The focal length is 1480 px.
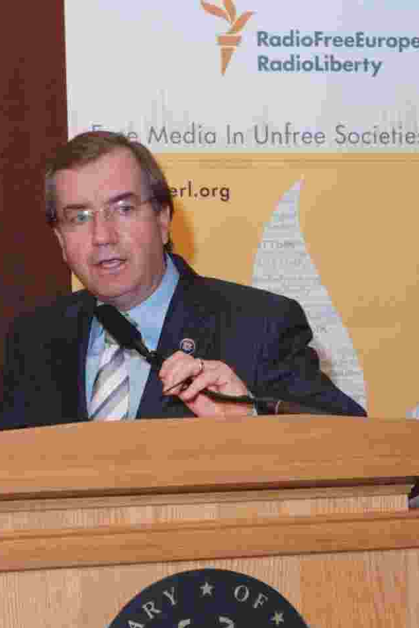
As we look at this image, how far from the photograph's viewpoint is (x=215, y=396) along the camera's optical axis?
231 centimetres

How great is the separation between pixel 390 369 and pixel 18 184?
1.43 metres

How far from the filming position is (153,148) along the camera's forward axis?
447 centimetres

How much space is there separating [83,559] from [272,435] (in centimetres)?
29

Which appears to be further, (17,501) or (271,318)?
(271,318)

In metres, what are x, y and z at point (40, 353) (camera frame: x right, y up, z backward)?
(-0.38, -0.09, -3.35)

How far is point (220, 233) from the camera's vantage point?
450 cm

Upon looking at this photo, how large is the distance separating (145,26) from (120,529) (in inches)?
116

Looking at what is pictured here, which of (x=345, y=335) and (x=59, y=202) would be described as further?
(x=345, y=335)

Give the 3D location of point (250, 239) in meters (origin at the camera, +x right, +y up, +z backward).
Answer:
(0.13, 0.23, -4.53)

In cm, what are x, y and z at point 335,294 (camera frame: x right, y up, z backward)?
(39, 6, -455)

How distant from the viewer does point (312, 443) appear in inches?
74.2

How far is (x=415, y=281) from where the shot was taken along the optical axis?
4.59m

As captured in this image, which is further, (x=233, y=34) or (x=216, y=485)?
(x=233, y=34)

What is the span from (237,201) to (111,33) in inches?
24.9

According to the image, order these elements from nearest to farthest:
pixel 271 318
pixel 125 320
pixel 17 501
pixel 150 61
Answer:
pixel 17 501, pixel 125 320, pixel 271 318, pixel 150 61

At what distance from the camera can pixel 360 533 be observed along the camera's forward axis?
1.86 m

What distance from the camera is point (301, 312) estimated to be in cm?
339

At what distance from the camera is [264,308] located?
3323 millimetres

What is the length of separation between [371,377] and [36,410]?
158cm

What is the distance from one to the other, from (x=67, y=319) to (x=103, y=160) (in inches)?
14.8

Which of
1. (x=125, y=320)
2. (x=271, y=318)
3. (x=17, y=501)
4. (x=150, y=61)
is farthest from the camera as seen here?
(x=150, y=61)

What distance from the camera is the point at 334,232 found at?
457 centimetres
